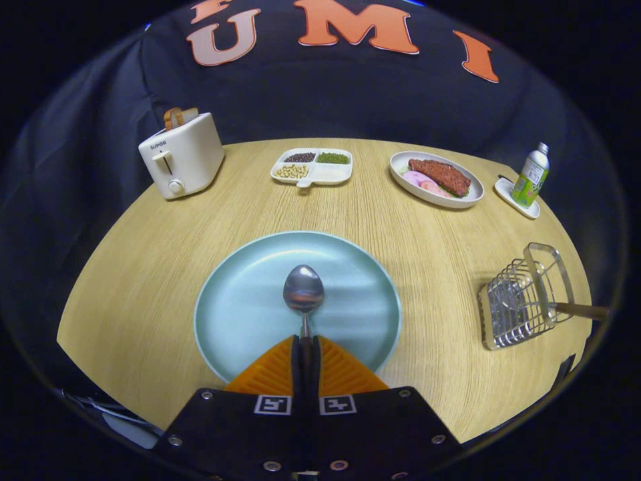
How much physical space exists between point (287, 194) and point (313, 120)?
42.7cm

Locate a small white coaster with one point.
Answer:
(531, 211)

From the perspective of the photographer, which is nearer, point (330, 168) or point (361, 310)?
point (361, 310)

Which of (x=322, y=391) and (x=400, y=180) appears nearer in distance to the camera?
(x=322, y=391)

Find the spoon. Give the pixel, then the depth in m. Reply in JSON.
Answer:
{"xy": [303, 292], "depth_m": 0.183}

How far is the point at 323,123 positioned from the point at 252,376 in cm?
73.4

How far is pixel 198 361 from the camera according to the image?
164 millimetres

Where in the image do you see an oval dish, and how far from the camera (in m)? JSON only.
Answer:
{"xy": [436, 179], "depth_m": 0.365}

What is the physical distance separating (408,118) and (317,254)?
619 millimetres

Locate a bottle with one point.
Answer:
(530,175)

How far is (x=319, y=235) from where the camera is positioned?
25.4 centimetres

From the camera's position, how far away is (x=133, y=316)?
0.624ft

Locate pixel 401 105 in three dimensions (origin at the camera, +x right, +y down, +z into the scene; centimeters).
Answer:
(25.8, -47.9, 52.0)

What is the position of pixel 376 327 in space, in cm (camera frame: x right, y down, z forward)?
(5.5, 9.5, 19.2)

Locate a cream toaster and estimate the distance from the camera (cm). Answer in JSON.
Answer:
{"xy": [182, 160], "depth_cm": 32.2}

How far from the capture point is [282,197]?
0.365 m

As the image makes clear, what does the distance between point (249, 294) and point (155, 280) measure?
14.9 centimetres

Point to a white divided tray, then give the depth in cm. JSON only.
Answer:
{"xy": [312, 167], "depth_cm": 40.0}

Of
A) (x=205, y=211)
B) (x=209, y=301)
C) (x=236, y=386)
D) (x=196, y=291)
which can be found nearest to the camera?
(x=236, y=386)

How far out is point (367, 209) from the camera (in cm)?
33.3

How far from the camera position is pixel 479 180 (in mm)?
410

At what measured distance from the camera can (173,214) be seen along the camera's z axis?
344 mm

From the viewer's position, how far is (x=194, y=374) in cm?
15.1
